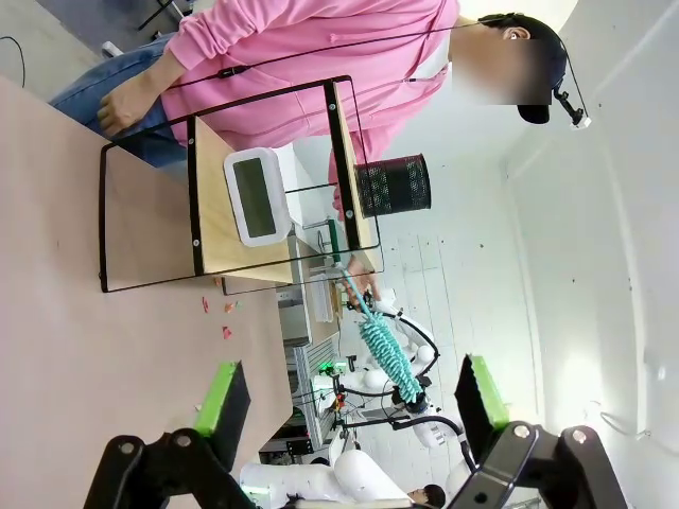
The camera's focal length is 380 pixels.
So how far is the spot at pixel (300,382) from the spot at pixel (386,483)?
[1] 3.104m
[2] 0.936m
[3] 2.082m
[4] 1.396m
4
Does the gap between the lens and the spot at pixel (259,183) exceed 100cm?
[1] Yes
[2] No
2
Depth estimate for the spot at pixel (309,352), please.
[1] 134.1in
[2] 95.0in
2
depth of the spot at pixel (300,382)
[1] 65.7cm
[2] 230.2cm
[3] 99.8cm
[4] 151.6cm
2
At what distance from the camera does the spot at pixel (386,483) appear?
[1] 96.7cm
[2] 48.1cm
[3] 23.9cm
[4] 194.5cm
1
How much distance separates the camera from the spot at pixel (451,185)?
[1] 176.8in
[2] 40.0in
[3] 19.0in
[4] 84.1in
1
